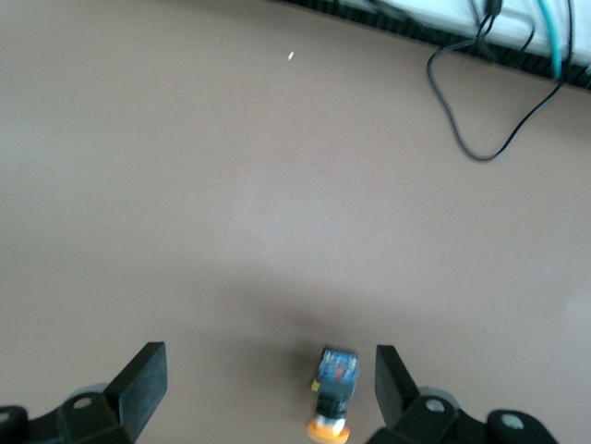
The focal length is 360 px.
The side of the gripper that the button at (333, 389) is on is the right.
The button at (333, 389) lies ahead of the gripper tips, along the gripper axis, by 15.3 centimeters.
